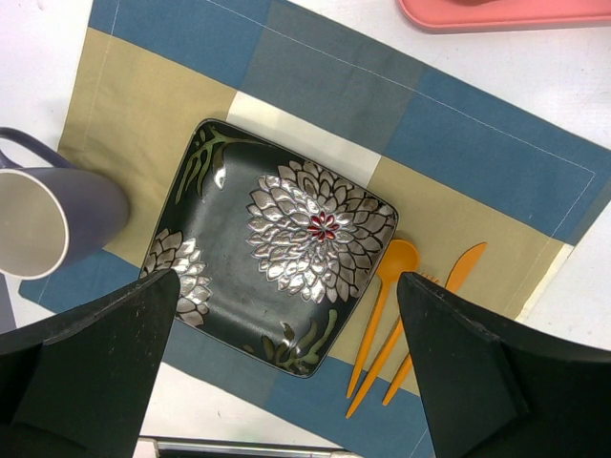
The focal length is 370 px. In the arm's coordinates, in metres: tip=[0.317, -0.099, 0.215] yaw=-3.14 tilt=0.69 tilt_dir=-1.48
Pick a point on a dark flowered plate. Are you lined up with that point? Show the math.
Dark flowered plate: pixel (274, 243)
Where the gripper would land if it went straight down: (312, 211)
Error right in the picture ≈ -0.035 m
Error up in the picture ≈ -0.031 m
Picture right, in the arm's axes = (cos(yaw), sin(yaw)) = (cos(-3.14), sin(-3.14)) = (-1.000, -0.002)
Picture up, in the arm's axes = (-sin(yaw), cos(yaw)) = (0.002, -1.000)
Move = error right × picture right + error up × picture up = -0.035 × (-1.000, -0.002) + (-0.031) × (0.002, -1.000) = (0.035, 0.031) m
Target = tip + move = (0.317, -0.099) + (0.035, 0.031) = (0.352, -0.068) m
Length of the move = √(0.035² + 0.031²) = 0.047 m
Lined up (within 0.02 m)? 0.047 ≥ 0.02, so no
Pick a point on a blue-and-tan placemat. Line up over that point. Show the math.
Blue-and-tan placemat: pixel (472, 169)
Where the gripper would land if it went straight down: (312, 211)
Error right in the picture ≈ 0.136 m
Error up in the picture ≈ 0.039 m
Picture right, in the arm's axes = (cos(yaw), sin(yaw)) = (cos(-3.14), sin(-3.14)) = (-1.000, -0.002)
Picture up, in the arm's axes = (-sin(yaw), cos(yaw)) = (0.002, -1.000)
Move = error right × picture right + error up × picture up = 0.136 × (-1.000, -0.002) + 0.039 × (0.002, -1.000) = (-0.136, -0.039) m
Target = tip + move = (0.317, -0.099) + (-0.136, -0.039) = (0.181, -0.138) m
Length of the move = √((-0.136)² + (-0.039)²) = 0.141 m
Already lined up (within 0.02 m)? 0.141 ≥ 0.02, so no
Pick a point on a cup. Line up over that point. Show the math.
Cup: pixel (62, 212)
Where the gripper would land if it went straight down: (312, 211)
Error right in the picture ≈ -0.172 m
Error up in the picture ≈ 0.008 m
Picture right, in the arm's axes = (cos(yaw), sin(yaw)) = (cos(-3.14), sin(-3.14)) = (-1.000, -0.002)
Picture up, in the arm's axes = (-sin(yaw), cos(yaw)) = (0.002, -1.000)
Move = error right × picture right + error up × picture up = -0.172 × (-1.000, -0.002) + 0.008 × (0.002, -1.000) = (0.172, -0.008) m
Target = tip + move = (0.317, -0.099) + (0.172, -0.008) = (0.489, -0.107) m
Length of the move = √(0.172² + (-0.008)²) = 0.172 m
Already lined up (within 0.02 m)? 0.172 ≥ 0.02, so no
